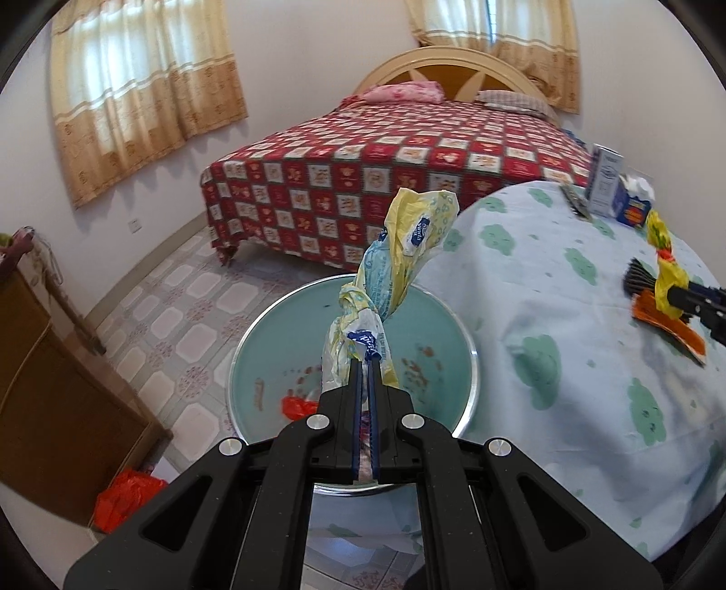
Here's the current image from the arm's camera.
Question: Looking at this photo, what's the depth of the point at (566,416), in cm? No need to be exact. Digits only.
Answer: 16

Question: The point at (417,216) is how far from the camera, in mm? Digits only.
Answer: 152

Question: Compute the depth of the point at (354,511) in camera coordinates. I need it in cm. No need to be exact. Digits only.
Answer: 30

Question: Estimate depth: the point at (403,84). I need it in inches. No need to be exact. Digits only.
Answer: 72

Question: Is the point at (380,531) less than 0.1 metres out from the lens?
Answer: No

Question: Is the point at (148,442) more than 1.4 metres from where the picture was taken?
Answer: No

